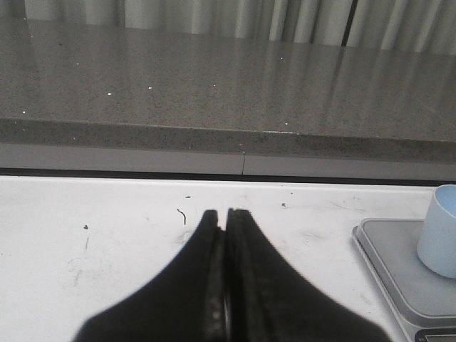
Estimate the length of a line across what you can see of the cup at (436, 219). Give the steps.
Physical size ≈ 9.4 cm
Edge pixels: (436, 188), (436, 272)
Size in pixels = 272 − 188 = 84 px
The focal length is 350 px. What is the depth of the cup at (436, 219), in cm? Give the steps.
Depth = focal length × physical size / size in pixels = 350 × 9.4 / 84 = 39.2 cm
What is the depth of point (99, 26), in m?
1.000
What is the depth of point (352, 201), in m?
0.556
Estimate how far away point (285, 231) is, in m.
0.484
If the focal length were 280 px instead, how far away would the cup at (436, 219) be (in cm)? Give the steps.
Depth = focal length × physical size / size in pixels = 280 × 9.4 / 84 = 31.3 cm
